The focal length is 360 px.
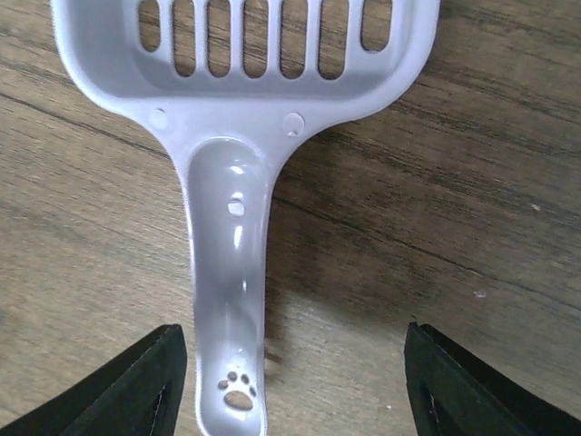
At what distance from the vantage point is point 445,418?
7.8 centimetres

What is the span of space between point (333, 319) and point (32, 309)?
0.398 ft

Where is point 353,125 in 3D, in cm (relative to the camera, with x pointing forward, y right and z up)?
(9.8, 1.8, 2.5)

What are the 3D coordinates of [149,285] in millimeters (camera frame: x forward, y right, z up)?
(126, -50, -24)

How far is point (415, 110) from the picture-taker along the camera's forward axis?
0.093 metres

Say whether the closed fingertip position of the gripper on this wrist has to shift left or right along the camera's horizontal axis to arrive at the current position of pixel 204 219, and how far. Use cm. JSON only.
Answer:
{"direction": "left", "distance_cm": 2.5}

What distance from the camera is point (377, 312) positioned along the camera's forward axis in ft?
0.359

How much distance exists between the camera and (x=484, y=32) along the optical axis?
0.281 feet

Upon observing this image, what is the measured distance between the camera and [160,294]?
0.413ft

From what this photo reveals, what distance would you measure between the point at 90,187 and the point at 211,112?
6.6cm

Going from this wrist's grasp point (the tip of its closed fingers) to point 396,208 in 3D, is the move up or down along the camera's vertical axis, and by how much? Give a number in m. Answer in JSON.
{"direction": "up", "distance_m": 0.037}

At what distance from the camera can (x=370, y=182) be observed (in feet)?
0.329

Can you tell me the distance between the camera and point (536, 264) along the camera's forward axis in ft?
0.315

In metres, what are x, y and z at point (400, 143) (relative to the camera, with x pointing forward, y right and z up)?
(0.096, 0.030, 0.020)

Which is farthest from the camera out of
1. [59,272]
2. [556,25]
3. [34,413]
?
[59,272]

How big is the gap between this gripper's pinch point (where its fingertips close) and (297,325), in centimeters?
2.2

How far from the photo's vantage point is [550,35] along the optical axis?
83 millimetres

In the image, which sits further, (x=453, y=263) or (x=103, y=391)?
(x=453, y=263)

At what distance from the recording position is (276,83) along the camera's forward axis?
0.099 m

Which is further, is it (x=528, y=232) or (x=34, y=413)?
(x=528, y=232)

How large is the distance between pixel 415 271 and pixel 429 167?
3.0cm

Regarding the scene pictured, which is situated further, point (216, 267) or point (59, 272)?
point (59, 272)

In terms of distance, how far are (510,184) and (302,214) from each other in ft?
0.186

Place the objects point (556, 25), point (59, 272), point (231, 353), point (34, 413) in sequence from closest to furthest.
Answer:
point (34, 413), point (556, 25), point (231, 353), point (59, 272)

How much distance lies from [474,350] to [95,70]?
0.439 ft

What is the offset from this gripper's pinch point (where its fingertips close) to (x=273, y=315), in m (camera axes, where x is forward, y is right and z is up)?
(0.022, -0.007, 0.002)
